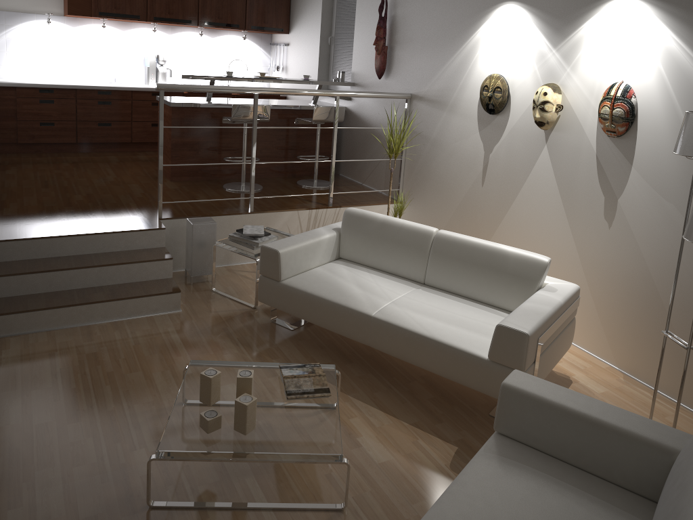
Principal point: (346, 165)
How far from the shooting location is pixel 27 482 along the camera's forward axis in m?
2.43

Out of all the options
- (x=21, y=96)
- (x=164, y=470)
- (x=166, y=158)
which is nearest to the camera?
(x=164, y=470)

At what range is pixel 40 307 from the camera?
3.65 m

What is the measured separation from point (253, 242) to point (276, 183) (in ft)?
6.44

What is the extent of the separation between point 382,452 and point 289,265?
135cm

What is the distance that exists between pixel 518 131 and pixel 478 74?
0.63 m

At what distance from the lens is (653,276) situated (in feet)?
11.4

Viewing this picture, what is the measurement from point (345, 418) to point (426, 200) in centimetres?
268

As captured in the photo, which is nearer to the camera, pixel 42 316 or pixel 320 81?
pixel 42 316

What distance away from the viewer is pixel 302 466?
263 centimetres

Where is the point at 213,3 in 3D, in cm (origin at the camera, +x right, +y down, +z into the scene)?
(-167, -203, 744)

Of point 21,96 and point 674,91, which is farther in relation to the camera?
point 21,96

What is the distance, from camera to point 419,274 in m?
3.82

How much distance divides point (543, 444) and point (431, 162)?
3270 mm

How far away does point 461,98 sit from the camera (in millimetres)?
4936

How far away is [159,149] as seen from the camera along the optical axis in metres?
4.55

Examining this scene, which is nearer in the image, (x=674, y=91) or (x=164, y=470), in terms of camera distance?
(x=164, y=470)

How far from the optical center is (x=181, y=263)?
15.7ft

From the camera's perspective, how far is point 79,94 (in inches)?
272

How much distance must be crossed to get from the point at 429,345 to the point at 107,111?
540 centimetres

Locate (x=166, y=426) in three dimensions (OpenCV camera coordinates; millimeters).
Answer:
(-741, 1079, 2444)

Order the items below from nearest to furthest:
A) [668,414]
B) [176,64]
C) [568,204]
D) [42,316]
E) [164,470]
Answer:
[164,470] → [668,414] → [42,316] → [568,204] → [176,64]

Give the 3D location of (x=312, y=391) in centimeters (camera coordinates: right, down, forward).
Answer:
(-16, 103, 271)
